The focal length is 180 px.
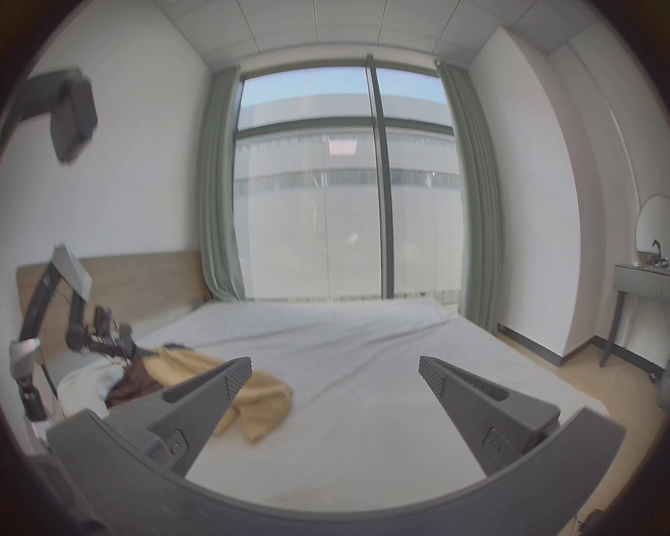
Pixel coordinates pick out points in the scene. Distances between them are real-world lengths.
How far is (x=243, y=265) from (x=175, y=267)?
2.018 feet

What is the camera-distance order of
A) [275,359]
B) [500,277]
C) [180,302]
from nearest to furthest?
[275,359] < [180,302] < [500,277]

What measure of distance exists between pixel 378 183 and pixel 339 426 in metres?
1.651

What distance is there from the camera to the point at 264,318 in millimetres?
1119

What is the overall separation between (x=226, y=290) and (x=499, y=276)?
2.494 m

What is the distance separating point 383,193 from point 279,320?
1.263 metres

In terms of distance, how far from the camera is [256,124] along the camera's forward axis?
4.778 feet

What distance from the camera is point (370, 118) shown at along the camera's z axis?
1.411 metres

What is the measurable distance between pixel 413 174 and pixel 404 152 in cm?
23.2

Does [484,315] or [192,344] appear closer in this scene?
[192,344]

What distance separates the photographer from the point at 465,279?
1375mm

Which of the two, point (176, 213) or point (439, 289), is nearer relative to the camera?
point (176, 213)

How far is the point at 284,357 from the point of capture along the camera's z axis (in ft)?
2.292

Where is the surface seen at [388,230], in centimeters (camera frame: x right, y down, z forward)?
(44.6, -31.2, 143.8)

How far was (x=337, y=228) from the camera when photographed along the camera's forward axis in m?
1.580

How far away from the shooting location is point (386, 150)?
136.0cm

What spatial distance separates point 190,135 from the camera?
1.140 meters

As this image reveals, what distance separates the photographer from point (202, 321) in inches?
39.88

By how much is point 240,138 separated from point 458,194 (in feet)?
7.228

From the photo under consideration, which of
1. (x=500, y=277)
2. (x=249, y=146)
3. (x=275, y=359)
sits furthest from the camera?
(x=249, y=146)

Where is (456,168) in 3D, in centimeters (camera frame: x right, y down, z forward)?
(117.8, -95.7, 138.4)

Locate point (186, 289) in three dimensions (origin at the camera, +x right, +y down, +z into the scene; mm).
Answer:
(-1168, 167, 1182)

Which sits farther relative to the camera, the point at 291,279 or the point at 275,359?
the point at 291,279
